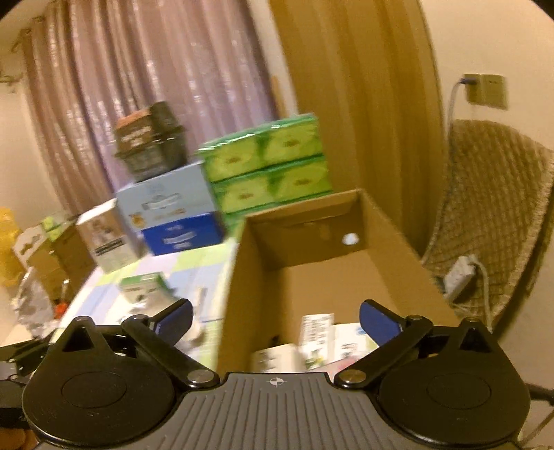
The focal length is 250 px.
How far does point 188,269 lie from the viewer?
23.30 inches

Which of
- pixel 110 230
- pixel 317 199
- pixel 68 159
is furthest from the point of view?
pixel 68 159

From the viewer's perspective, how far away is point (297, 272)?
48.6 centimetres

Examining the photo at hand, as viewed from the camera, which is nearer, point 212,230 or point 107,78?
point 212,230

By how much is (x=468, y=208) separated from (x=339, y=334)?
0.58 meters

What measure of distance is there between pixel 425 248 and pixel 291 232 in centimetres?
74.3

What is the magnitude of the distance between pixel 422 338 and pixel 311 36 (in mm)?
772

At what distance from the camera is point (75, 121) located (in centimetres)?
122.2

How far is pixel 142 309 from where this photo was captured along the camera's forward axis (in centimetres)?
43.5

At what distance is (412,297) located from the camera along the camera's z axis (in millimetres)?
274

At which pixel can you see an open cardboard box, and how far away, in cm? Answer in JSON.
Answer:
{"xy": [332, 249], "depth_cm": 48.5}

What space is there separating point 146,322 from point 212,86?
1543 mm

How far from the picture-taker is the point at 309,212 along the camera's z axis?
1.454 feet

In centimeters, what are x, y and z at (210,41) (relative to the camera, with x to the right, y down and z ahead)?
(-37.1, -114.1, 113.0)

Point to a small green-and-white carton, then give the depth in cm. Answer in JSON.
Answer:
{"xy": [144, 287], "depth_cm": 50.3}

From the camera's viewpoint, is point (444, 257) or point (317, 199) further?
point (444, 257)

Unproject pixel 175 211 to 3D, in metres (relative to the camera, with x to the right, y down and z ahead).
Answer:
(-0.251, -0.073, 0.616)

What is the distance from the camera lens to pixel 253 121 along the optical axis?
1.37 meters

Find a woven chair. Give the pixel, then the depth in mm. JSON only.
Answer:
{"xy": [492, 222], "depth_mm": 496}

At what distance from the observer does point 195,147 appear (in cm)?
147.0
